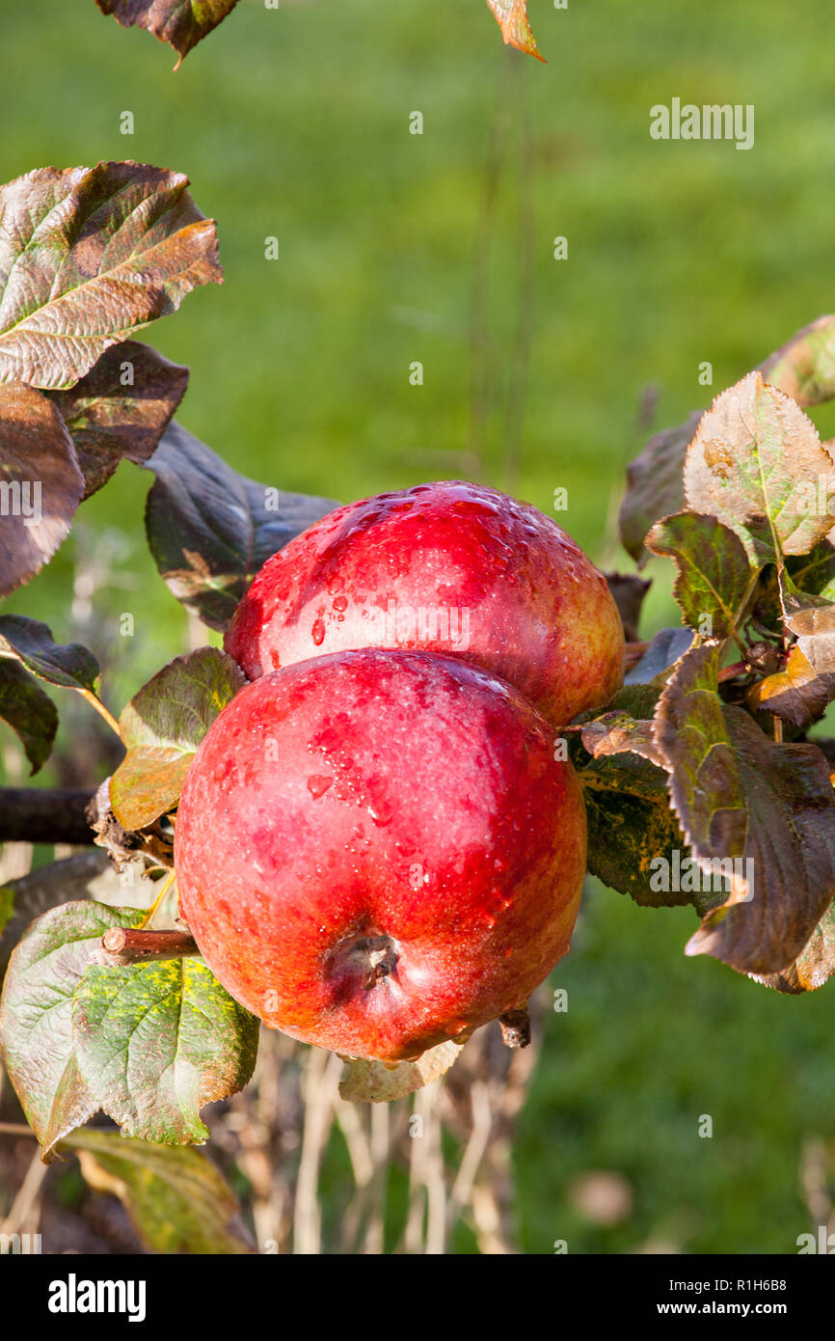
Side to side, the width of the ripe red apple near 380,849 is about 7.1 centimeters.
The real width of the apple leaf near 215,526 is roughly 4.1 centimeters.
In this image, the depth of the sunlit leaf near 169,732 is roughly 37.3 centimeters.
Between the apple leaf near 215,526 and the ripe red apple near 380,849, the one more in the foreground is the ripe red apple.
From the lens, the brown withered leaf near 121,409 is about 40.6 centimeters away.
